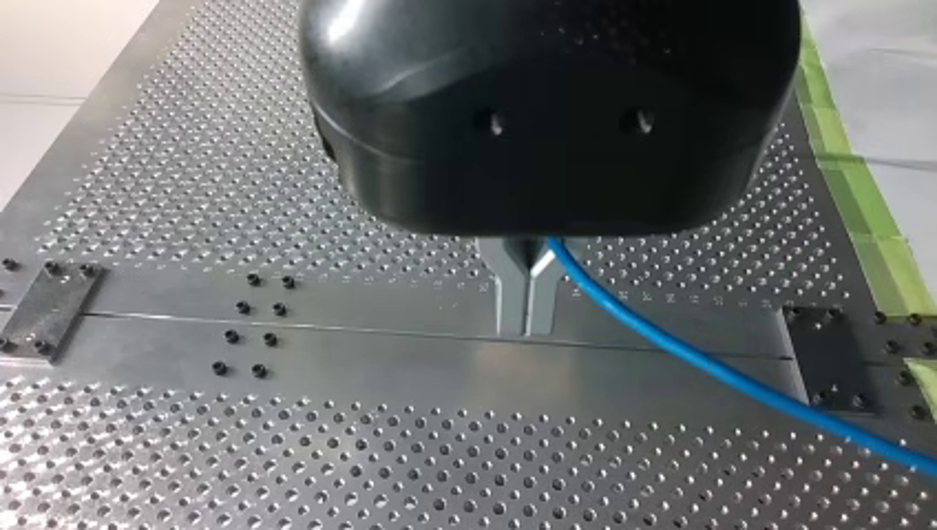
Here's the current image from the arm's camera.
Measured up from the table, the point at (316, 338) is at 0 centimeters.
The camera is 44 centimeters above the table.
